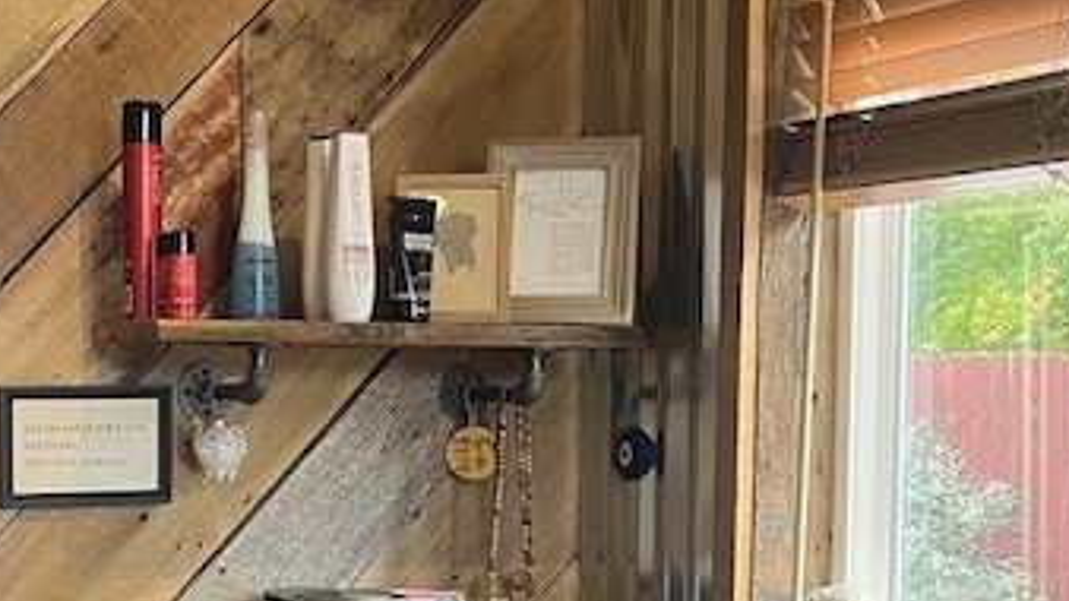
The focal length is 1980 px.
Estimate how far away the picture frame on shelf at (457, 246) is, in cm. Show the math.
Edges: (450, 174), (450, 321)
Actual span ~ 19.8 cm
Apparent span = 321 - 174 = 147 px
Depth = focal length * actual span / apparent span = 1980 * 19.8 / 147 = 266.7 cm
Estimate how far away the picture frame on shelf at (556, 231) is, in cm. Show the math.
Edges: (565, 140), (565, 322)
Actual span ~ 24.3 cm
Apparent span = 322 - 140 = 182 px
Depth = focal length * actual span / apparent span = 1980 * 24.3 / 182 = 264.4 cm
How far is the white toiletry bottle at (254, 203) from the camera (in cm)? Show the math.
Edges: (254, 110), (254, 321)
Actual span ~ 26.9 cm
Apparent span = 321 - 110 = 211 px
Depth = focal length * actual span / apparent span = 1980 * 26.9 / 211 = 252.4 cm
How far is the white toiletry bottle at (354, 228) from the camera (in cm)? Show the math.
Edges: (351, 130), (351, 325)
Actual span ~ 24.9 cm
Apparent span = 325 - 130 = 195 px
Depth = focal length * actual span / apparent span = 1980 * 24.9 / 195 = 252.8 cm
